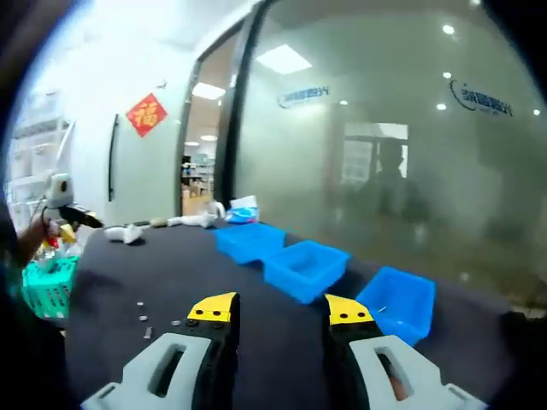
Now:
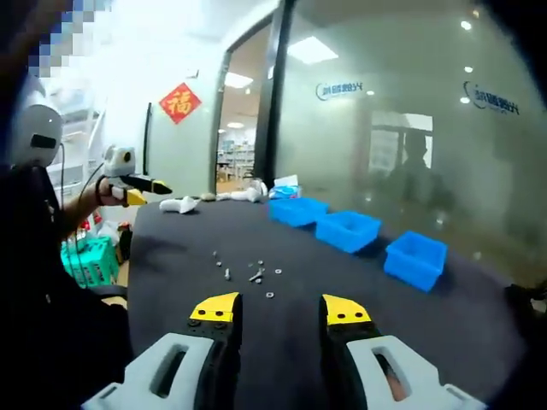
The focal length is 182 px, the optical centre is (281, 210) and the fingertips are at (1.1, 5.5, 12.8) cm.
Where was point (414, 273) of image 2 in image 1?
[398, 330]
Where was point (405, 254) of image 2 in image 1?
[383, 303]
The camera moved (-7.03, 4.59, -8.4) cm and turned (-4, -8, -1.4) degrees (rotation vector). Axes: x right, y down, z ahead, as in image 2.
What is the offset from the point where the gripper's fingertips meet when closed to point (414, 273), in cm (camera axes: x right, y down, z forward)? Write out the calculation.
Match in image 1: (398, 330)
Lens distortion: too large to triangulate
Estimated depth ≈ 24.1 cm
Right of the camera ≈ 23.3 cm
Down from the camera ≈ 11.0 cm
From the fingertips = (right, down, depth) − fingertips = (23.3, 11.0, 24.1) − (1.1, 5.5, 12.8) = (22.2, 5.5, 11.3) cm
Is that point where the fingertips would close? no
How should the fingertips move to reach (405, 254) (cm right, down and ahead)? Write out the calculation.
Match in image 1: (383, 303)
Lens distortion: too large to triangulate
Estimated depth ≈ 26.0 cm
Right of the camera ≈ 21.9 cm
Down from the camera ≈ 7.8 cm
From the fingertips = (right, down, depth) − fingertips = (21.9, 7.8, 26.0) − (1.1, 5.5, 12.8) = (20.8, 2.3, 13.2) cm
Is that point where the fingertips would close? no
